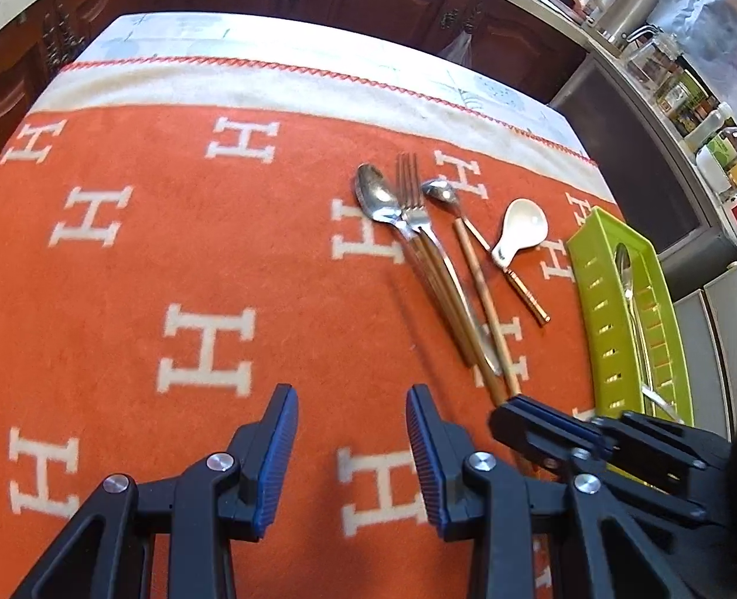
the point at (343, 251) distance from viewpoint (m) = 0.214
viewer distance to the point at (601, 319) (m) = 0.251
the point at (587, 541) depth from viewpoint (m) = 0.050
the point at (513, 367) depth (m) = 0.224
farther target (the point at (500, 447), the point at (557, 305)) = point at (557, 305)
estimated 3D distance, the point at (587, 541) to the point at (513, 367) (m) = 0.181
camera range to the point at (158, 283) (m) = 0.167
